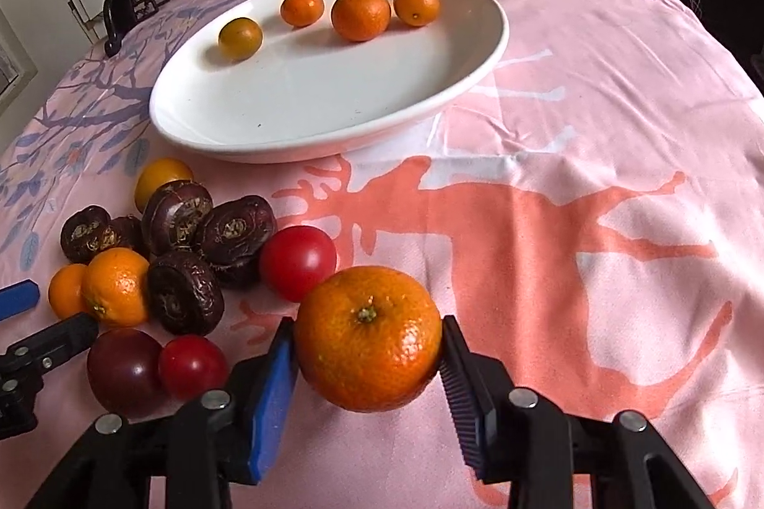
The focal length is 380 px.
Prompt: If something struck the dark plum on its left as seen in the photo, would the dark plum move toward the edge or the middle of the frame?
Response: the middle

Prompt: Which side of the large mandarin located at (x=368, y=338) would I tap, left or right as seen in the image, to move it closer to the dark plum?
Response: right

